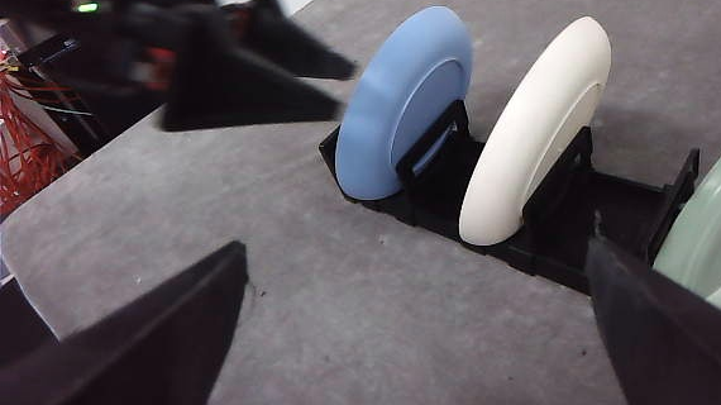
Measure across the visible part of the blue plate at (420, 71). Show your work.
True span ~ 18.3 cm
Edges: (341, 187), (459, 19)
Apparent span = sqrt((459 - 341)**2 + (187 - 19)**2) = 205 px
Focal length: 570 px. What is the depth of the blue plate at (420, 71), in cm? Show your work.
Distance from the camera = focal length * true span / apparent span = 570 * 18.3 / 205 = 50.9 cm
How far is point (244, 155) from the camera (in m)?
0.747
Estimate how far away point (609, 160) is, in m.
0.551
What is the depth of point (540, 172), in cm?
42.2
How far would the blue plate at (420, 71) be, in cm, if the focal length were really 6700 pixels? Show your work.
Distance from the camera = focal length * true span / apparent span = 6700 * 18.3 / 205 = 598.1 cm
